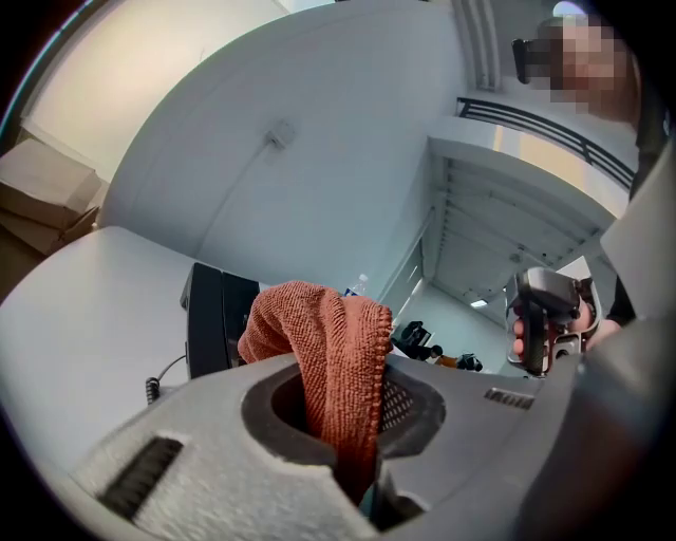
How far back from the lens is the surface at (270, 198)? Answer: About 0.55 meters
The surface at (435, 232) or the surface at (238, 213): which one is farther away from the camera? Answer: The surface at (435, 232)
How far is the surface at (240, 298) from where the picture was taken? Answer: About 0.22 meters
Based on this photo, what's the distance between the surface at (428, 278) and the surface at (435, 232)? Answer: About 2.12 meters
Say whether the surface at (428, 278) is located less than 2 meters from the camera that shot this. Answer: No
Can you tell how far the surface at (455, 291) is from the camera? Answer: About 3.91 meters
